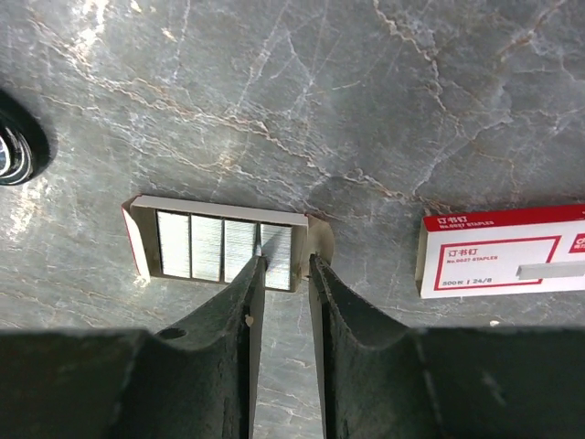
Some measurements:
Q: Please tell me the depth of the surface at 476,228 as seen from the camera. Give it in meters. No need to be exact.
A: 0.13 meters.
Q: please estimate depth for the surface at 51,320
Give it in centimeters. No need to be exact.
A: 20 centimeters.
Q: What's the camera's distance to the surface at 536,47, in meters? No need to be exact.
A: 0.10 meters.
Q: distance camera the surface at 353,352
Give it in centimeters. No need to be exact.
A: 6 centimeters.
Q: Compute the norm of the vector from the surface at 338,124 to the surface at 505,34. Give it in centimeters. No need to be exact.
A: 5 centimeters.
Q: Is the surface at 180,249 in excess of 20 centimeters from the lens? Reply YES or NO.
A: NO.
